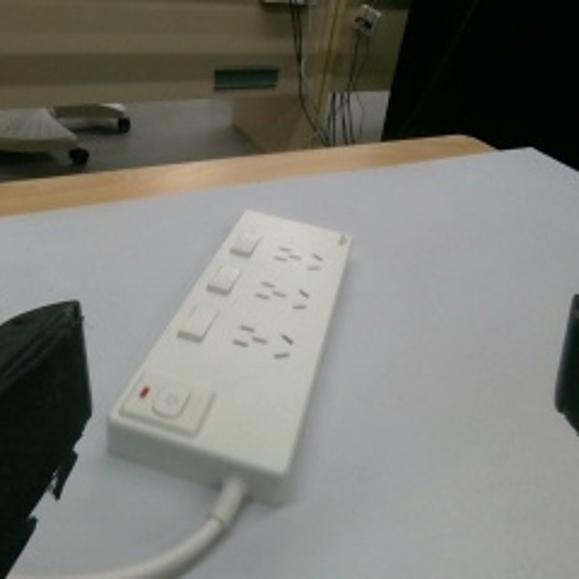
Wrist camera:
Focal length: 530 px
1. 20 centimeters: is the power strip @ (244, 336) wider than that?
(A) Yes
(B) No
(B)
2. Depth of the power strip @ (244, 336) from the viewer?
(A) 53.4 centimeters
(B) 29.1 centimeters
(B)
